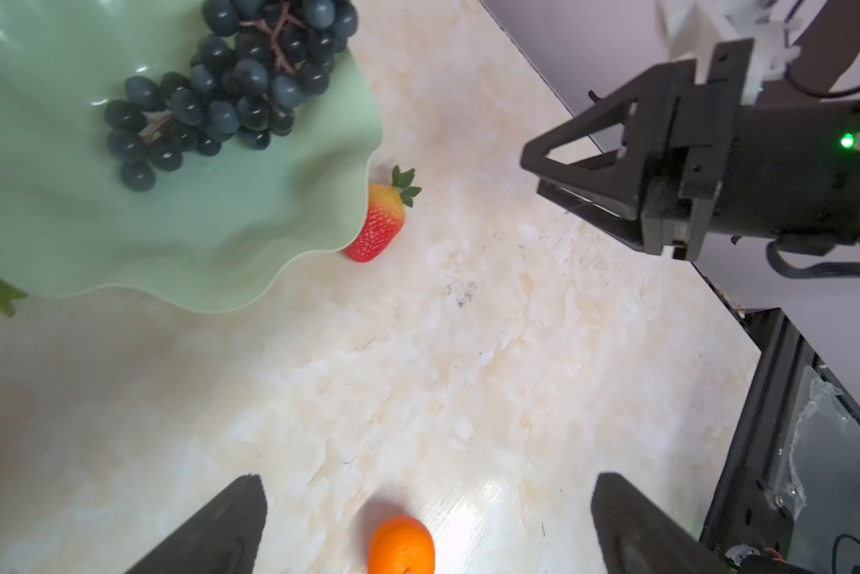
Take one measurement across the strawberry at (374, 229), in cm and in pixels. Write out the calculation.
True size ≈ 7.2 cm
Opposite edges: (358, 261), (403, 172)
Size in the image = √((403 - 358)² + (261 - 172)²) = 100 px
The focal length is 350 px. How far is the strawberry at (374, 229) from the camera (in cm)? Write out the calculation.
Depth = focal length × true size / size in the image = 350 × 7.2 / 100 = 25.2 cm
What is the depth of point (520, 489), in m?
0.27
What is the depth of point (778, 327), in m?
0.43
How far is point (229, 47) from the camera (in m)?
0.21
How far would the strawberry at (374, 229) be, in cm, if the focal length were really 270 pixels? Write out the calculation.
Depth = focal length × true size / size in the image = 270 × 7.2 / 100 = 19.4 cm
